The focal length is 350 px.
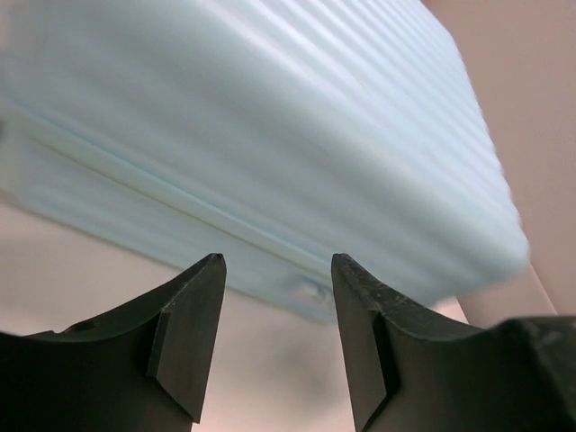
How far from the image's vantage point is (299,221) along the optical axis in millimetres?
266

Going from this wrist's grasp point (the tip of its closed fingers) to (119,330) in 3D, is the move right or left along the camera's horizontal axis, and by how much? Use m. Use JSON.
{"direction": "left", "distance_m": 0.028}

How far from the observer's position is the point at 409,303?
0.09 metres

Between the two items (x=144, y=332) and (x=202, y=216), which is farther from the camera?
(x=202, y=216)

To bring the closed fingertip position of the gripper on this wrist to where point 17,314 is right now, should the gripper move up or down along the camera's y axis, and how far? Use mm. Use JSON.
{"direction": "down", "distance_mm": 51}

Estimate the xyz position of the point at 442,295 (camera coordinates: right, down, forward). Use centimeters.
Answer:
(14.5, 7.1, 33.6)

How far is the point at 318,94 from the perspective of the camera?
20.3 cm

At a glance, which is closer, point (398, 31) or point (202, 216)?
point (202, 216)

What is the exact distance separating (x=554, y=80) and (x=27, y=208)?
2.524 feet

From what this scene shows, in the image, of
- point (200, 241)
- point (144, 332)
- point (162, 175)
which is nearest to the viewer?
point (144, 332)

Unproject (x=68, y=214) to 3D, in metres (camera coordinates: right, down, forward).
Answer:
(-0.178, -0.005, 0.280)

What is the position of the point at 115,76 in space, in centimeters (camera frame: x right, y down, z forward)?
(-8.9, -7.3, 17.7)

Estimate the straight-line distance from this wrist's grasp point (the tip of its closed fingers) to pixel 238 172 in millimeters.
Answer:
97

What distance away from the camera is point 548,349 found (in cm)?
3.2

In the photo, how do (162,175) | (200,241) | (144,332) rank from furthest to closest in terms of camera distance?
1. (200,241)
2. (162,175)
3. (144,332)

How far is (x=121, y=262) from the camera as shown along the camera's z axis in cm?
31.6

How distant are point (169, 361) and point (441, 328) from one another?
0.06m

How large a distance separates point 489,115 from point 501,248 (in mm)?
497

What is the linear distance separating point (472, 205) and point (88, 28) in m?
0.27

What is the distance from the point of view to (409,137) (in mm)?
253

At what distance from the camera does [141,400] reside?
0.232ft

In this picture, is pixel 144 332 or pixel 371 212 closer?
pixel 144 332

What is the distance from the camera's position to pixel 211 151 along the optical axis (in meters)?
0.22

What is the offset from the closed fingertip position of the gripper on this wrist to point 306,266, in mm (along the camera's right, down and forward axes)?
(20, 25, 169)

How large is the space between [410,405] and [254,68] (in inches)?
6.60

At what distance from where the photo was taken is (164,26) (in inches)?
6.39

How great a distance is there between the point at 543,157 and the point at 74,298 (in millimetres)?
726
